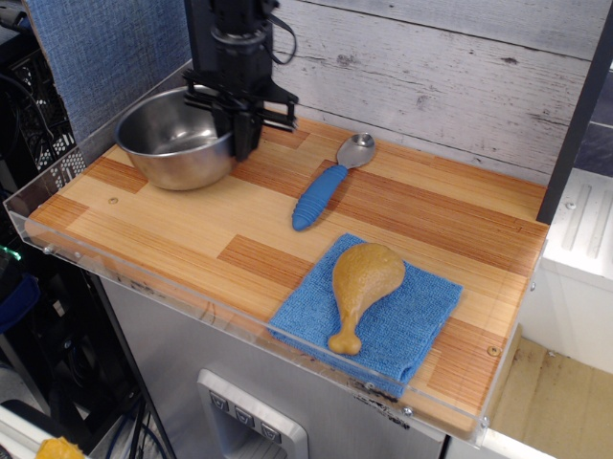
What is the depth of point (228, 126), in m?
0.489
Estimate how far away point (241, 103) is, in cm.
48.5
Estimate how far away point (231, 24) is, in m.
0.429
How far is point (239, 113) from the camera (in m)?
0.473
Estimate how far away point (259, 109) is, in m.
0.474
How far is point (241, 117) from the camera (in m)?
0.472
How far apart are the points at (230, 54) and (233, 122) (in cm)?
7.0
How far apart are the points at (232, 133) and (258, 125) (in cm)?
3.0
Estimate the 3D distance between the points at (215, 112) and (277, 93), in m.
0.056
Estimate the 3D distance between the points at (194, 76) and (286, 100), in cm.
8.4
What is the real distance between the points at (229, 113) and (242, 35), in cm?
6.9
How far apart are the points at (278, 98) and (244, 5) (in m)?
0.074
